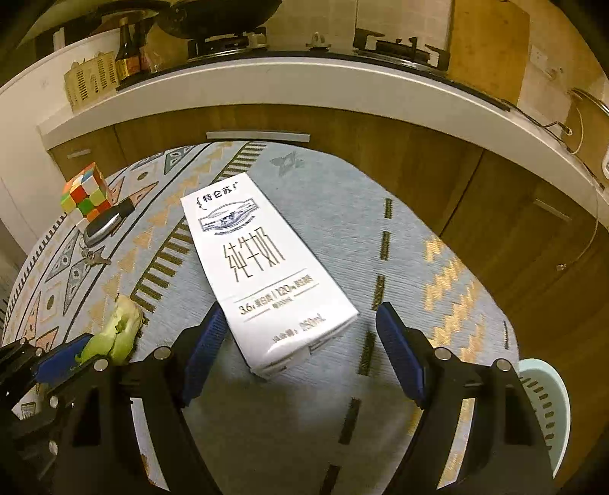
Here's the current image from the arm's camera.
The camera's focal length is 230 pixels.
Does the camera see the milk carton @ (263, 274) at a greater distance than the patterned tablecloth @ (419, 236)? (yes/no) no
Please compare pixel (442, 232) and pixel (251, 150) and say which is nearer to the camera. pixel (251, 150)
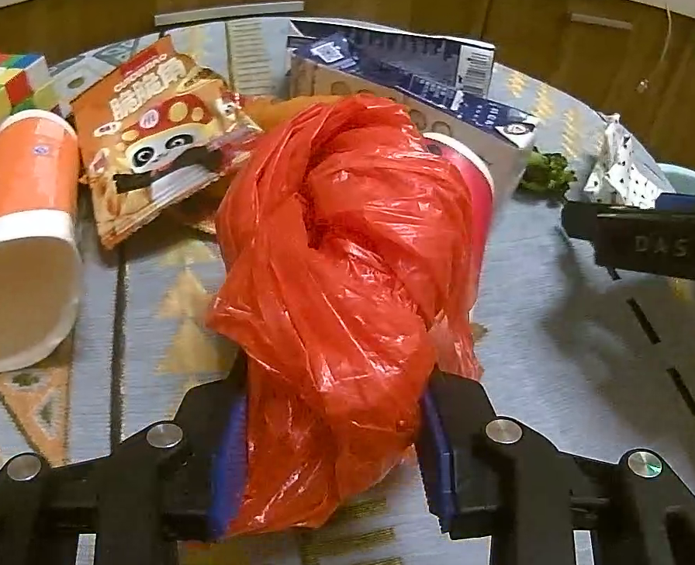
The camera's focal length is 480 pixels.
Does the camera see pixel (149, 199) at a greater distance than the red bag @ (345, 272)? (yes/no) yes
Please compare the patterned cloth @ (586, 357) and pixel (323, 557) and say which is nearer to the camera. pixel (323, 557)
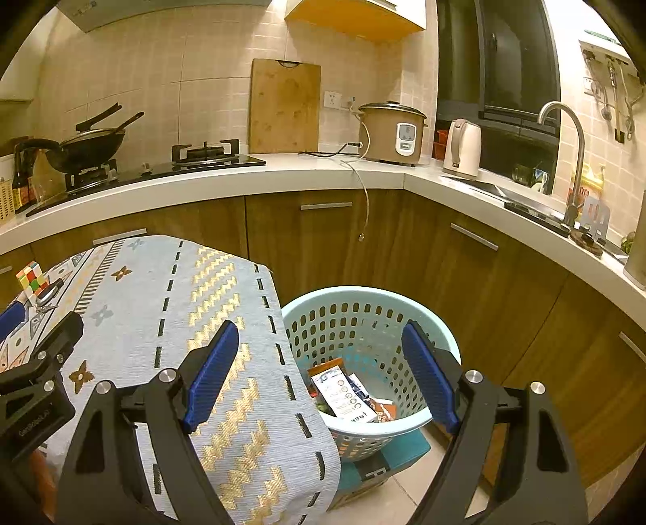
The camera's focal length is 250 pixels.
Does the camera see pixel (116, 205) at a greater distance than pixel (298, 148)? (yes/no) no
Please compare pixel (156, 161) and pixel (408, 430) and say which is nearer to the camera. pixel (408, 430)
